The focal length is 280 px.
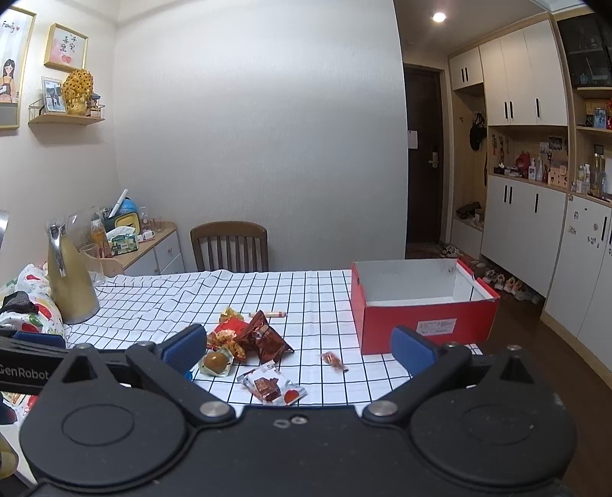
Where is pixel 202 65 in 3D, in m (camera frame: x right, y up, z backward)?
(-0.533, 1.061, -1.212)

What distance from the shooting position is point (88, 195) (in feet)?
3.62

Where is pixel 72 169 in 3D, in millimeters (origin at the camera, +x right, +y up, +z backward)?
(-1070, 427, -962)

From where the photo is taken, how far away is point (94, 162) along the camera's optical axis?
1134 millimetres

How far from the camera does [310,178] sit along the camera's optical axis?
4.764ft

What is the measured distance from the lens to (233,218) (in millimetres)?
1509

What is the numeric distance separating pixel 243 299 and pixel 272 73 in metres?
1.20

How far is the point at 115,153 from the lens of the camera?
132.6 centimetres

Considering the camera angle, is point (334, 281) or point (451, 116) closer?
point (334, 281)

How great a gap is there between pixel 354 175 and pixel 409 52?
2271 mm

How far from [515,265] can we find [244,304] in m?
2.32

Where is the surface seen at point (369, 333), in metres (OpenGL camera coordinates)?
(0.124, -0.133, -0.495)

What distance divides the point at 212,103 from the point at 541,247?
243.0 centimetres

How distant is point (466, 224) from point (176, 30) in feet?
10.29

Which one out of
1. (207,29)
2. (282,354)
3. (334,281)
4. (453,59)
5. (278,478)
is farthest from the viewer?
(453,59)

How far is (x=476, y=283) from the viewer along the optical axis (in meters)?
0.54

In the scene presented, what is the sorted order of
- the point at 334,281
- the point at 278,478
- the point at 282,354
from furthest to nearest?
the point at 334,281
the point at 282,354
the point at 278,478

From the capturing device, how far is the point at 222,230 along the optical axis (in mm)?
1475

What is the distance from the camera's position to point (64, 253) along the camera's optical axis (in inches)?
22.37

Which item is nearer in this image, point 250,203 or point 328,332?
point 328,332

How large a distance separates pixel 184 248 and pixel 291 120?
3.034ft

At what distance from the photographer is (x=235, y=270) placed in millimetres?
1564
